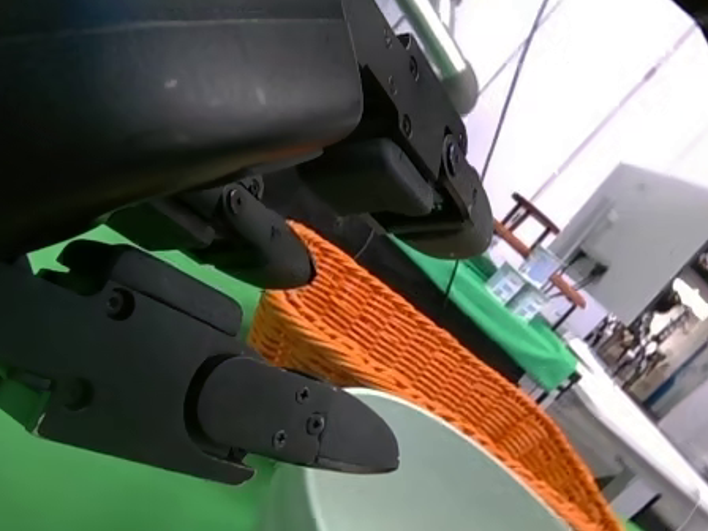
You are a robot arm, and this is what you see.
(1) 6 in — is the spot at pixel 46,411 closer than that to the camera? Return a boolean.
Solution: true
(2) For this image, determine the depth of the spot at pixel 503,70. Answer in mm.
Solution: approx. 2159 mm
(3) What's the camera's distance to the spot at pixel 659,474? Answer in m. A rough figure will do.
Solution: approx. 1.15 m
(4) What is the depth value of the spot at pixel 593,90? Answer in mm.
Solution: approx. 2129 mm
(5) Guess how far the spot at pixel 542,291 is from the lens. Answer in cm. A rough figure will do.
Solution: approx. 107 cm
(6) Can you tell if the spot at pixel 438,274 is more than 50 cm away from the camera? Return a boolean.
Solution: true
